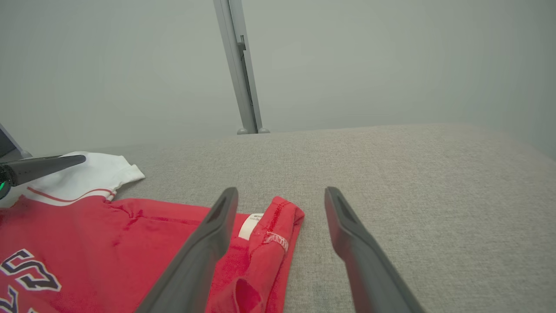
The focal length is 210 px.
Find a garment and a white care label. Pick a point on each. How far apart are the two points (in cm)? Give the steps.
Garment: at (89, 247), depth: about 18.1 cm
White care label: at (249, 223), depth: about 17.9 cm
Gap in the image plane: about 14.2 cm
Depth gap = 18.1 - 17.9 = 0.2 cm
Distance = sqrt(gap in the image plane^2 + depth gap^2) = sqrt(14.2^2 + 0.2^2) = 14.2 cm
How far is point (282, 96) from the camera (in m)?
0.64
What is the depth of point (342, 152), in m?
0.30
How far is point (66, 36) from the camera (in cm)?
60.1
